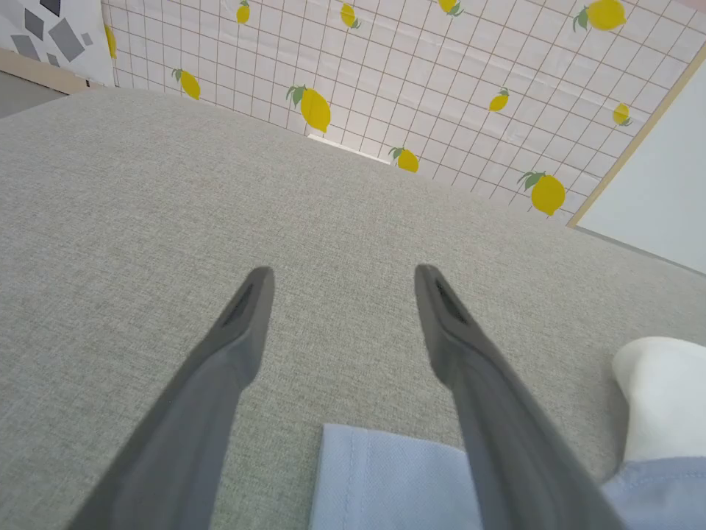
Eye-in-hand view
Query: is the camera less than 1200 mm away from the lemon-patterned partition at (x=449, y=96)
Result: Yes.
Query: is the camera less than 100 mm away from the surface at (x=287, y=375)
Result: No.
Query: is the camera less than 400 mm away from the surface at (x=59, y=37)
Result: No.
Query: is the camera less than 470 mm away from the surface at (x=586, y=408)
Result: Yes.
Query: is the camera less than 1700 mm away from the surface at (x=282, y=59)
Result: Yes.
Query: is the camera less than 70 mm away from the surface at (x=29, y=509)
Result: No.
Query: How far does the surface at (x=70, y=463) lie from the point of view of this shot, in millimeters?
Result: About 124 mm.
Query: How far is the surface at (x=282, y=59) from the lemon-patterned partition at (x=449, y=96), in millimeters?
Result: About 386 mm.
